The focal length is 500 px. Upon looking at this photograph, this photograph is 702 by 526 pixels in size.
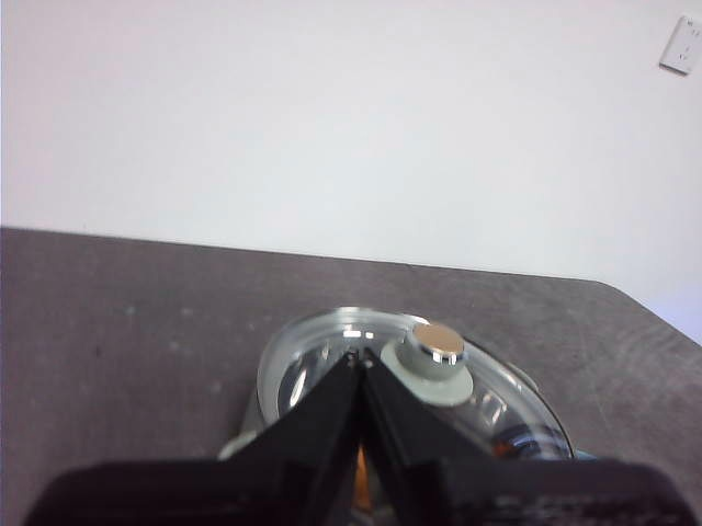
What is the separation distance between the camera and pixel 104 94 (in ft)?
2.164

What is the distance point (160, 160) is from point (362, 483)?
59.3cm

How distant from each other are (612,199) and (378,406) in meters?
1.165

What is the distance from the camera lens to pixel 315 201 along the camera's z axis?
33.26 inches

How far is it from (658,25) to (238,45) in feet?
2.551

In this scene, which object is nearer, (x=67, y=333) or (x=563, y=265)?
(x=67, y=333)

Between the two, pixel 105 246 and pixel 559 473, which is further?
pixel 105 246

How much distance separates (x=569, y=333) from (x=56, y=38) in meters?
0.899

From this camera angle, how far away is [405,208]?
921 mm

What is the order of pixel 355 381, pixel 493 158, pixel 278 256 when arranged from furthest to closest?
1. pixel 493 158
2. pixel 278 256
3. pixel 355 381

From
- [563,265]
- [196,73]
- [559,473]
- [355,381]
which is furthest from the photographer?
[563,265]

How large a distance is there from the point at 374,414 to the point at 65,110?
28.10 inches

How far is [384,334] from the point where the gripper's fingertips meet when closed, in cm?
32.3

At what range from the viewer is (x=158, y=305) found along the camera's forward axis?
0.625 m

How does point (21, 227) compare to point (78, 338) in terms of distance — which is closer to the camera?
point (78, 338)

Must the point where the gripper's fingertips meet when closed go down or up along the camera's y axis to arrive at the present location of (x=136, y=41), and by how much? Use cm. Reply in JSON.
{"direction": "up", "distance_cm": 31.5}

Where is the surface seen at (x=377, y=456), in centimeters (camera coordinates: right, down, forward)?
(0.4, 3.7, 9.6)

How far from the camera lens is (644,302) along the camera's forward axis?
4.382 ft

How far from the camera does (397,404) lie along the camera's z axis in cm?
9.7

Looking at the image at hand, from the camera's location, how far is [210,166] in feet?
2.470

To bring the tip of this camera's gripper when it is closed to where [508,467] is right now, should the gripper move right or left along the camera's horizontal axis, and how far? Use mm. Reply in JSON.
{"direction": "right", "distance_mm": 17}

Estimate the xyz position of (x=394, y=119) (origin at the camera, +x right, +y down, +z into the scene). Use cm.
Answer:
(5.8, -24.0, 82.9)

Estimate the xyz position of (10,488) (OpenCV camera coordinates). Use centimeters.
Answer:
(-26.0, 16.8, 37.0)

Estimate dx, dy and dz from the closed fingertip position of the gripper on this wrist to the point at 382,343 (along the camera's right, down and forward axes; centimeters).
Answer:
(2.1, 4.5, 31.3)

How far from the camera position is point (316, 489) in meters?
0.075

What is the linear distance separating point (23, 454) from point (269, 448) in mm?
423

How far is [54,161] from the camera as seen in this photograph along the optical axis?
0.674 meters
